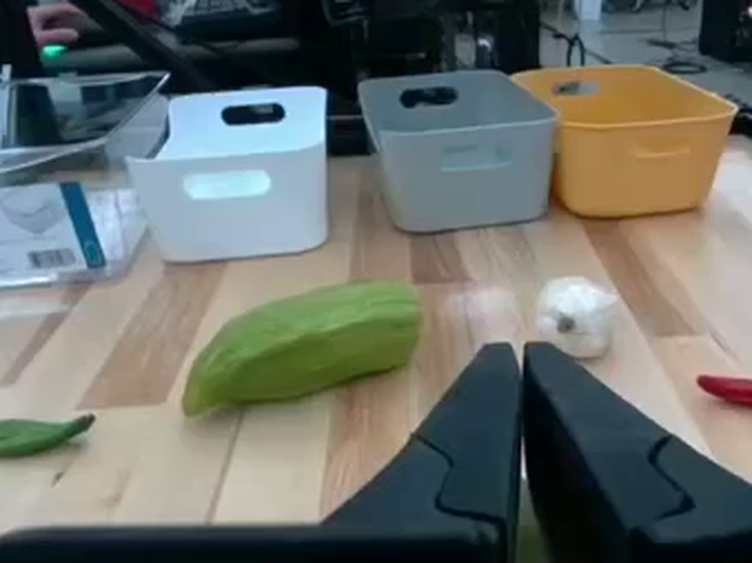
1. Would the garlic bulb be cut away before the middle if you cropped the photo bit by bit from its left side?
No
2. If I exchange the positions of the dark green pepper at 14,437 and the garlic bulb, which way does the dark green pepper at 14,437 travel in this photo, right or left?
Right
3. Is the dark green pepper at 14,437's pixel x-coordinate greater than half the image width?
No
